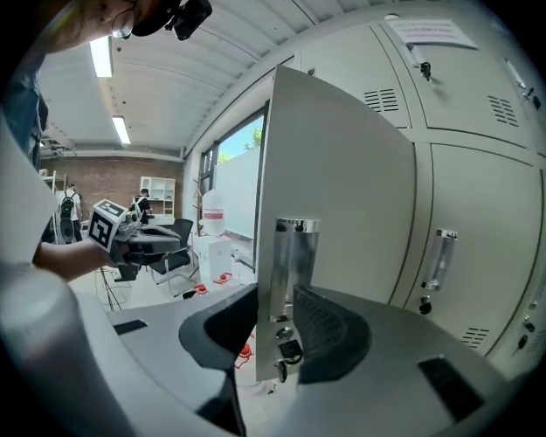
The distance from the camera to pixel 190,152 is 134.9 in.
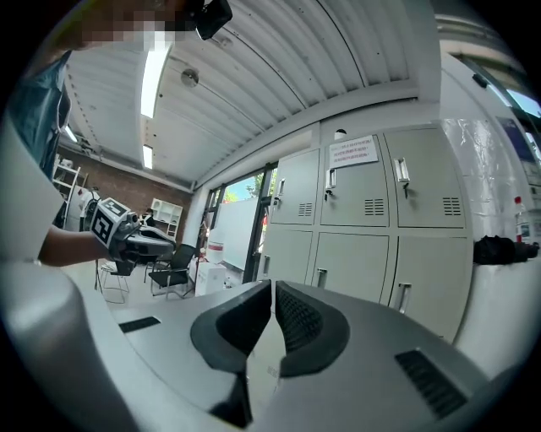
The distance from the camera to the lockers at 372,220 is 15.9 in.
